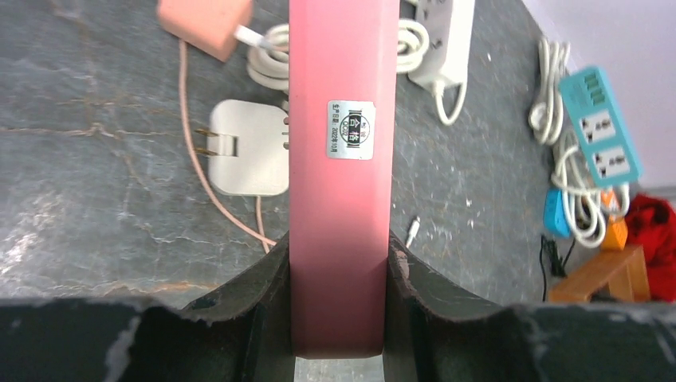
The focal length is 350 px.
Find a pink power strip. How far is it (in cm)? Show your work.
Position in the image: (343, 158)
Edge pixels: (290, 179), (391, 179)
Size in the image = 391 - 290 = 101 px
Real size ≈ 3.0 cm
Distance from the camera = focal length × real size / size in the image = 350 × 3.0 / 101 = 10.4 cm
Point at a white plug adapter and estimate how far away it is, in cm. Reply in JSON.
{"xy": [249, 157], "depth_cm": 23.4}
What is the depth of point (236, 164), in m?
0.23
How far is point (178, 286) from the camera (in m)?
0.22
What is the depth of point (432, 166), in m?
0.37
